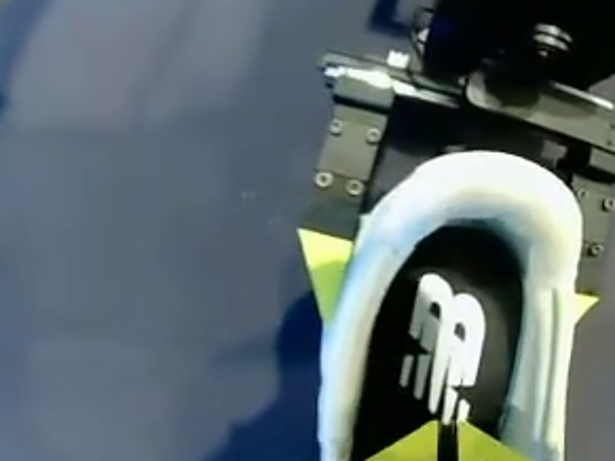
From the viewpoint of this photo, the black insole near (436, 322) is 16.0 centimeters away.
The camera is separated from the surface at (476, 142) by 17.3 centimeters.
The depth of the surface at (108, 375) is 21.7 centimeters.
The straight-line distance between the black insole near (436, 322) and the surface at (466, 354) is 1.7 centimeters.
